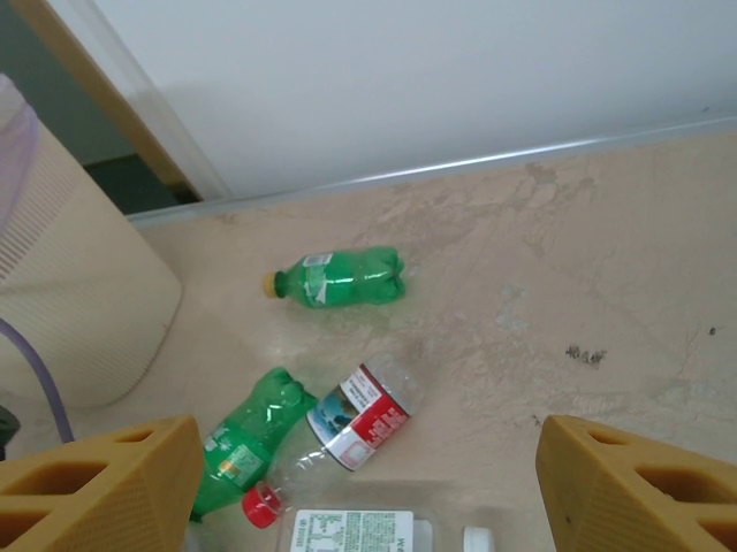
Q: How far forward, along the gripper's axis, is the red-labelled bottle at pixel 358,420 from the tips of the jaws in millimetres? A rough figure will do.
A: 199
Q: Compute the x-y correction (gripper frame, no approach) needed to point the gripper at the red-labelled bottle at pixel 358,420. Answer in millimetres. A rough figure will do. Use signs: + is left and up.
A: +9, -192
